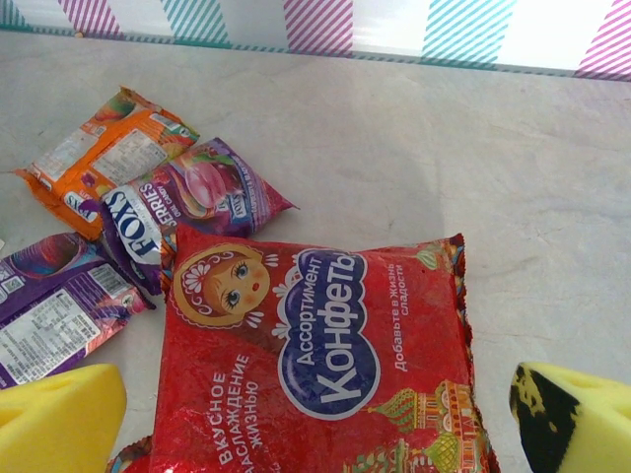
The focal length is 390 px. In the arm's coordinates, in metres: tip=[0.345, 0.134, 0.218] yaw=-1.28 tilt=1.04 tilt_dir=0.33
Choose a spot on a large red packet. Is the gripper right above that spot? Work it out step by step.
Large red packet: at (312, 359)
Where the gripper would land: (333, 443)
Offset right in the image ≈ -0.012 m
Offset up in the image ≈ 0.045 m
Image right, in the arm's axes = (cos(yaw), sin(yaw)) = (cos(-1.28), sin(-1.28)) = (0.287, -0.958)
Image up, in the arm's axes = (-sin(yaw), cos(yaw)) = (0.958, 0.287)
Move = offset right × image right + offset up × image up = -0.012 × (0.287, -0.958) + 0.045 × (0.958, 0.287) = (0.040, 0.024) m
Target = tip + move = (0.345, 0.134) + (0.040, 0.024) = (0.385, 0.158) m
Distance to move = √(0.040² + 0.024²) = 0.047 m
Lined up (within 0.02 m)? 0.047 ≥ 0.02, so no
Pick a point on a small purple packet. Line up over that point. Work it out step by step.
Small purple packet: at (66, 301)
Where the gripper would land: (333, 443)
Offset right in the image ≈ -0.205 m
Offset up in the image ≈ 0.101 m
Image right, in the arm's axes = (cos(yaw), sin(yaw)) = (cos(-1.28), sin(-1.28)) = (0.287, -0.958)
Image up, in the arm's axes = (-sin(yaw), cos(yaw)) = (0.958, 0.287)
Move = offset right × image right + offset up × image up = -0.205 × (0.287, -0.958) + 0.101 × (0.958, 0.287) = (0.038, 0.225) m
Target = tip + move = (0.345, 0.134) + (0.038, 0.225) = (0.383, 0.359) m
Distance to move = √(0.038² + 0.225²) = 0.228 m
Lined up to begin with (within 0.02 m)? 0.228 ≥ 0.02, so no
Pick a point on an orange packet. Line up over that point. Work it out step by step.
Orange packet: at (132, 135)
Where the gripper would land: (333, 443)
Offset right in the image ≈ -0.198 m
Offset up in the image ≈ 0.286 m
Image right, in the arm's axes = (cos(yaw), sin(yaw)) = (cos(-1.28), sin(-1.28)) = (0.287, -0.958)
Image up, in the arm's axes = (-sin(yaw), cos(yaw)) = (0.958, 0.287)
Move = offset right × image right + offset up × image up = -0.198 × (0.287, -0.958) + 0.286 × (0.958, 0.287) = (0.217, 0.272) m
Target = tip + move = (0.345, 0.134) + (0.217, 0.272) = (0.562, 0.406) m
Distance to move = √(0.217² + 0.272²) = 0.348 m
Lined up to begin with (within 0.02 m)? 0.348 ≥ 0.02, so no
